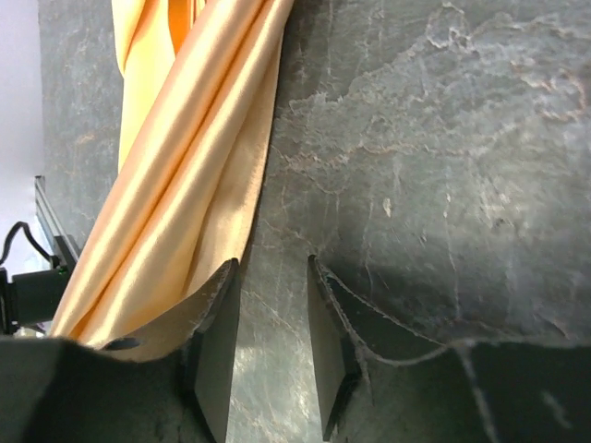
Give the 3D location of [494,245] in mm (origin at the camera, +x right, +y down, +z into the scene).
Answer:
(51, 6, 104)

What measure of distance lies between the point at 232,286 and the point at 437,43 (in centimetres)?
8.9

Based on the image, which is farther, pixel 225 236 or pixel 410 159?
pixel 225 236

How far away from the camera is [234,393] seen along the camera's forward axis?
0.213 m

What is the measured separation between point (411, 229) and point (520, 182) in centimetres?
3.3

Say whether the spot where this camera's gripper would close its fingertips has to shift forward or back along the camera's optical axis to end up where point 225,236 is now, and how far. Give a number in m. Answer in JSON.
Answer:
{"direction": "forward", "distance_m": 0.037}

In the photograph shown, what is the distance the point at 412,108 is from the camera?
0.118 metres

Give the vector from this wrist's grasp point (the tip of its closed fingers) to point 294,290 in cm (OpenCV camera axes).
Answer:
(0.8, 1.1, 1.7)

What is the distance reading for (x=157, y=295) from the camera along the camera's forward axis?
0.595 feet

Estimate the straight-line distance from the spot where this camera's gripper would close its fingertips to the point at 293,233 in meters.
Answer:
0.020

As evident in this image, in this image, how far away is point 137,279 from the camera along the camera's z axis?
173mm

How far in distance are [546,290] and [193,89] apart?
0.432 feet

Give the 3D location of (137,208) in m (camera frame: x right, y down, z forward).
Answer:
(-0.068, -0.006, 0.168)

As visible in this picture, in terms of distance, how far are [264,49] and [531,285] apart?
0.383ft

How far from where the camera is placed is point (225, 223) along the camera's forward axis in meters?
0.184

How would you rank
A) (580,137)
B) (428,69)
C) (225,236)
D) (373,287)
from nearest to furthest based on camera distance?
(580,137)
(428,69)
(373,287)
(225,236)

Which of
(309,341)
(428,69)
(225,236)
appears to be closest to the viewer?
(428,69)

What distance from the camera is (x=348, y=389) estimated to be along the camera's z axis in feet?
0.214

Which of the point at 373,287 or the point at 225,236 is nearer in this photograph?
the point at 373,287

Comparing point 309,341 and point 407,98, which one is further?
point 309,341

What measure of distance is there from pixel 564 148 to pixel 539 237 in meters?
0.021

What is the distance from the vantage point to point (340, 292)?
109 millimetres

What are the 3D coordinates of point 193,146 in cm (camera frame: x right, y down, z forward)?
(-4.2, -3.1, 16.4)

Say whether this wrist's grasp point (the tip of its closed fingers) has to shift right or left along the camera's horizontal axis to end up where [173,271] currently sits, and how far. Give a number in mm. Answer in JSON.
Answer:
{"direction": "left", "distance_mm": 48}

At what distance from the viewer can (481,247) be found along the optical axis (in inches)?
4.18

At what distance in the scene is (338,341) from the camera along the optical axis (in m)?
0.076

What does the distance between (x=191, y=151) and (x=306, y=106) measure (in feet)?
0.167
